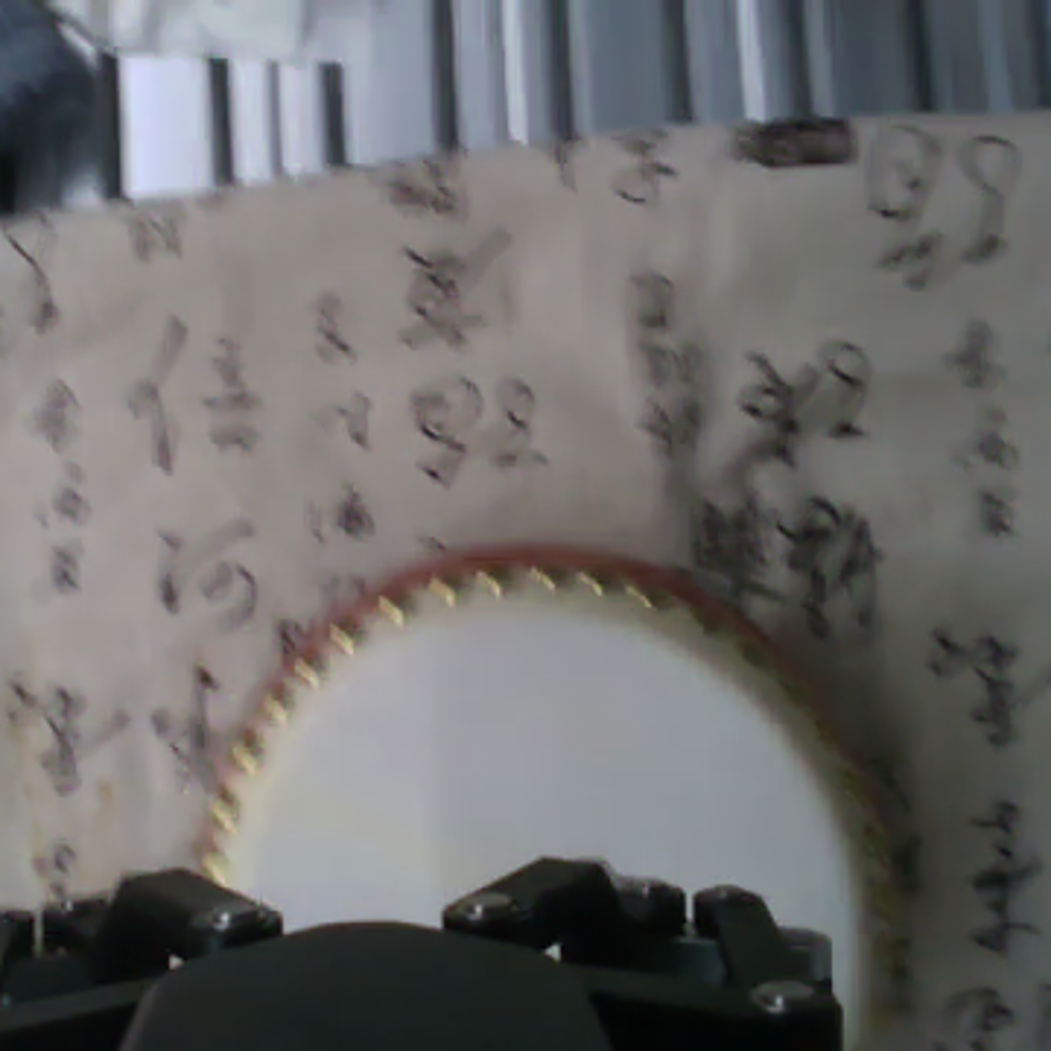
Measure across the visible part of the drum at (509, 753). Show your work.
Physical size ≈ 14.8 cm
Endpoints: (257, 706), (877, 822)
Apparent size = √((877 - 257)² + (822 - 706)²) = 631 px
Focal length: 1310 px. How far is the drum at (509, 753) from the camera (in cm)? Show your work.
Depth = focal length · physical size / apparent size = 1310 · 14.8 / 631 = 30.7 cm
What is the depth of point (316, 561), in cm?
43.0
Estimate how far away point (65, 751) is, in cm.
43.3
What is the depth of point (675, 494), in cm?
41.5
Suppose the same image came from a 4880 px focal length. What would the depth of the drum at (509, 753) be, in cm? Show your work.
Depth = focal length · physical size / apparent size = 4880 · 14.8 / 631 = 114.5 cm
